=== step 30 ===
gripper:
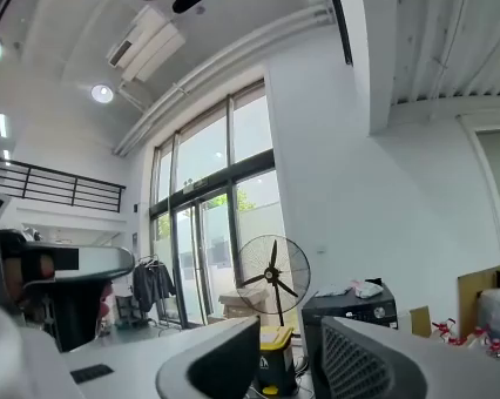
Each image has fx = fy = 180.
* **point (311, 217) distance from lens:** 2.32 m
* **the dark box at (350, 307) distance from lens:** 1.00 m
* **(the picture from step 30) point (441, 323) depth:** 0.94 m
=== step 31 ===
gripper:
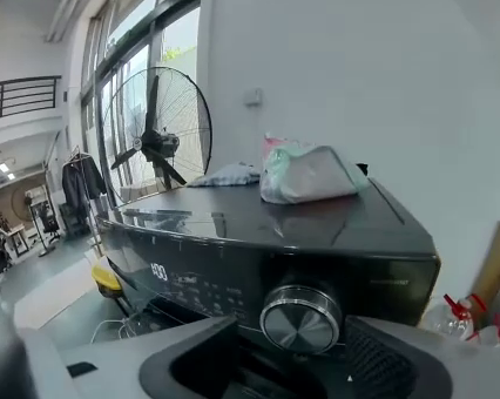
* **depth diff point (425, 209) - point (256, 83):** -0.37 m
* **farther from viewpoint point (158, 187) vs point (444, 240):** point (158, 187)
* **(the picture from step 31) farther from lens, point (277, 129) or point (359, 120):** point (277, 129)
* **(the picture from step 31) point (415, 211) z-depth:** 0.78 m
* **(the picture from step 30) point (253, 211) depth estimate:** 3.45 m
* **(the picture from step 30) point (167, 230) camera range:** 5.08 m
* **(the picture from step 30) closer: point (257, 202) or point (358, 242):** point (358, 242)
